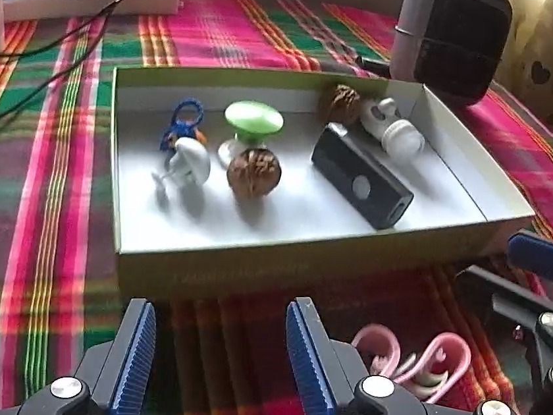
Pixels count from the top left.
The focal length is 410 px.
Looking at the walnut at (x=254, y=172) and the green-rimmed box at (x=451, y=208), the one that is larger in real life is the green-rimmed box.
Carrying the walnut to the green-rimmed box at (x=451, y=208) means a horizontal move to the right in the frame.
